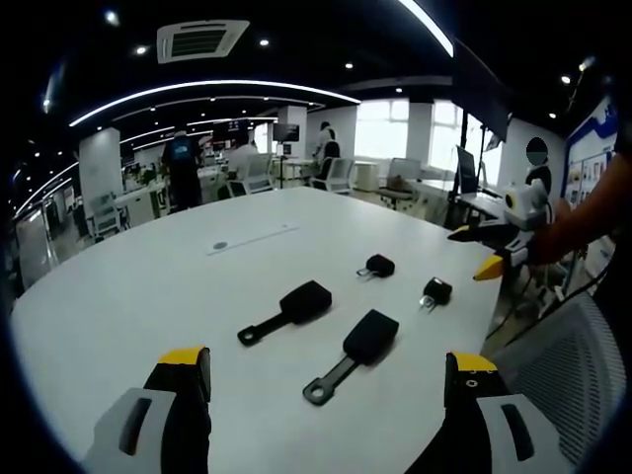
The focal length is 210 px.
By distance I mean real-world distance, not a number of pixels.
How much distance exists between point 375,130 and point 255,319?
5523 mm

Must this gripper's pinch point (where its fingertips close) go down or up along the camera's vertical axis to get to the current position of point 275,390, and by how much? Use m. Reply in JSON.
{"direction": "down", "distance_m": 0.104}

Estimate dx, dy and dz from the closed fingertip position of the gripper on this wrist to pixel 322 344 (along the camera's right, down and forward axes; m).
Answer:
(-0.007, 0.068, 0.159)

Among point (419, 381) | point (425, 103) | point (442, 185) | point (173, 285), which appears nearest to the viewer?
point (419, 381)

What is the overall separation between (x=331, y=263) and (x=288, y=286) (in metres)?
0.123

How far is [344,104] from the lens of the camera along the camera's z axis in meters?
4.918

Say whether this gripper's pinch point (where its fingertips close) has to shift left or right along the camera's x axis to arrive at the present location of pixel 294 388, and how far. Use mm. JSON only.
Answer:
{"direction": "left", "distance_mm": 40}

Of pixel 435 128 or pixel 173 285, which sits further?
pixel 435 128

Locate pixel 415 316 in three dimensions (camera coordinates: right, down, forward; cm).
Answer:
(15.3, 10.6, 32.1)

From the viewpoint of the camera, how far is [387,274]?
1.395 feet

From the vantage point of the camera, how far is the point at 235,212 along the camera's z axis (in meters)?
0.818

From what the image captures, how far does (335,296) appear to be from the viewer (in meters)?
0.370

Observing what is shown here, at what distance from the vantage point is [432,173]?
11.972 feet

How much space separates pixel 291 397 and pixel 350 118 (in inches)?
246.67

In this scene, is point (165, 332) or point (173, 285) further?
point (173, 285)

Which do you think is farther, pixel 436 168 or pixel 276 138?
pixel 276 138

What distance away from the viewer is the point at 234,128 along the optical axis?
308.9cm

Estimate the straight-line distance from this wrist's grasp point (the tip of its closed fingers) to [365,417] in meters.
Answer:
0.143

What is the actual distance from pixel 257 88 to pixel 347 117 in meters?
2.639

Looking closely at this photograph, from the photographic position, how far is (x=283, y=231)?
631 mm

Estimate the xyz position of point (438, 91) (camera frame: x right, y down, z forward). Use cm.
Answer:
(239.8, -342.8, 289.5)

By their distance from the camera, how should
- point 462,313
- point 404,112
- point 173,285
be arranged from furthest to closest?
point 404,112 > point 173,285 > point 462,313

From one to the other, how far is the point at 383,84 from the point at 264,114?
4.045 meters

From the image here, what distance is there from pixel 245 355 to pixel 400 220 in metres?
0.706

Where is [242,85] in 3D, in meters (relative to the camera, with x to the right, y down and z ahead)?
(-2.020, -4.132, 3.569)

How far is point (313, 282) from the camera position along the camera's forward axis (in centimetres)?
35.2

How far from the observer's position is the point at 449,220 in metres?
0.991
